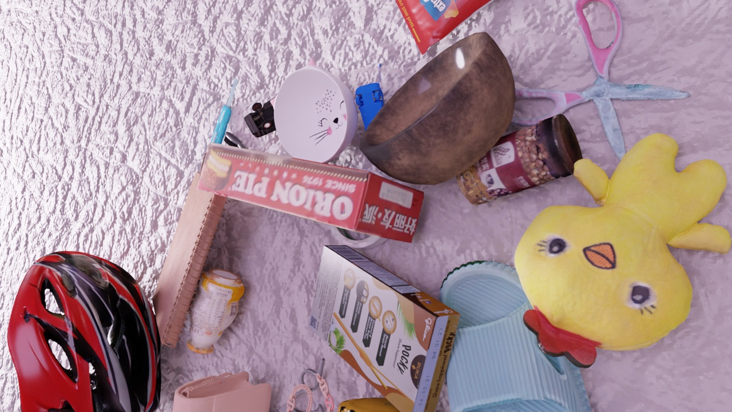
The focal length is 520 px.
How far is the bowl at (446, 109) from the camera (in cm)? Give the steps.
Edges: (377, 168), (507, 59)
Real size ~ 16.5 cm
Size in pixels = sqrt((507 - 377)**2 + (168 - 59)**2) = 170 px
Distance from the camera = focal length * real size / size in pixels = 520 * 16.5 / 170 = 50.5 cm
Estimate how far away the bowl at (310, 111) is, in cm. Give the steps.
Edges: (312, 60), (312, 161)
Real size ~ 12.3 cm
Size in pixels = 161 - 60 = 101 px
Distance from the camera = focal length * real size / size in pixels = 520 * 12.3 / 101 = 63.3 cm
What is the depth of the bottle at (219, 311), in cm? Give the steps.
Edges: (226, 270), (198, 353)
Real size ~ 11.7 cm
Size in pixels = sqrt((226 - 198)**2 + (353 - 270)**2) = 88 px
Distance from the camera = focal length * real size / size in pixels = 520 * 11.7 / 88 = 69.1 cm
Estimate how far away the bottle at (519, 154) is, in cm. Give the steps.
Edges: (457, 180), (578, 140)
Real size ~ 12.1 cm
Size in pixels = sqrt((578 - 457)**2 + (180 - 140)**2) = 127 px
Distance from the camera = focal length * real size / size in pixels = 520 * 12.1 / 127 = 49.5 cm
